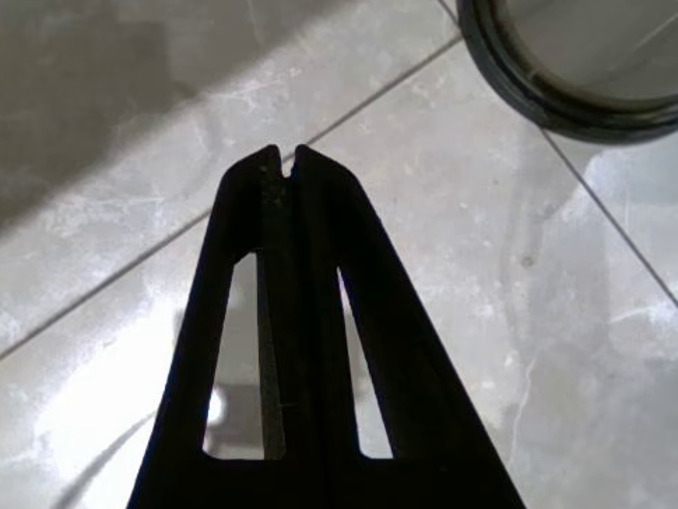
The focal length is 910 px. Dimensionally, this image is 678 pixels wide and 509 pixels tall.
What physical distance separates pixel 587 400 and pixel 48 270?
1.314 feet

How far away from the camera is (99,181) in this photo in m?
0.658

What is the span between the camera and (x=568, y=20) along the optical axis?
614 millimetres

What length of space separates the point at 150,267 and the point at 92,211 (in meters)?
0.060

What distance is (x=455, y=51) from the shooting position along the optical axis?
2.340 feet

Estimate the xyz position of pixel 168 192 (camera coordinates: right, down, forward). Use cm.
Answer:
(-12.7, -4.6, 66.5)

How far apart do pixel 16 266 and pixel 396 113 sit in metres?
0.306

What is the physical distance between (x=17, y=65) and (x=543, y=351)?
44.4 centimetres

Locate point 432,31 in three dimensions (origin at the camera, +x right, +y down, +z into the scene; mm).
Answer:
(70, -172, 713)

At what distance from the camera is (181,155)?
671 millimetres

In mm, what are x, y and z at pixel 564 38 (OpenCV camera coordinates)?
(148, -145, 632)

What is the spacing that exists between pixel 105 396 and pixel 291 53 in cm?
29.2

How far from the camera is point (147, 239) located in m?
0.657

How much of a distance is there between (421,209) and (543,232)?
91 millimetres

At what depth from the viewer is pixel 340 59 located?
0.700m

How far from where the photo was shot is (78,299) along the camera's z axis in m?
0.642

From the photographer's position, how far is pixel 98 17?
67.8 centimetres

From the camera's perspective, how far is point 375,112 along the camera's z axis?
0.697m
